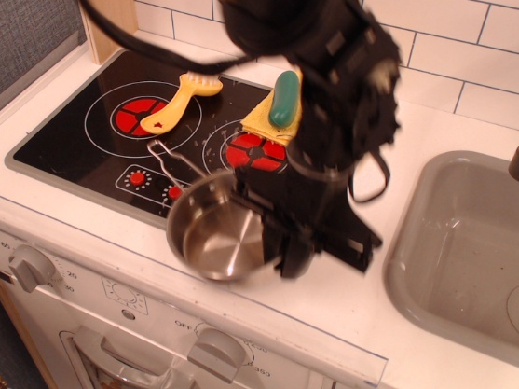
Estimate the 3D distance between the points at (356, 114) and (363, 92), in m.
0.014
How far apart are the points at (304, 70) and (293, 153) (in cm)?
4.7
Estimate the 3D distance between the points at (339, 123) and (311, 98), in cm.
2.1
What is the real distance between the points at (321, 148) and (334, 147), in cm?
0.8
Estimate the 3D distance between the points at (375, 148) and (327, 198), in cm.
4.4
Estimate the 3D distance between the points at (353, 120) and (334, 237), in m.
0.105
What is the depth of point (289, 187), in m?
0.337
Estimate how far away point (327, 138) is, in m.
0.295
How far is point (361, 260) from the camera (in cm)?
34.7
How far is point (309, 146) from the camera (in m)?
0.310
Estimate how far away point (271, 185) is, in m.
0.356
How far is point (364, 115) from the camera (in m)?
0.275
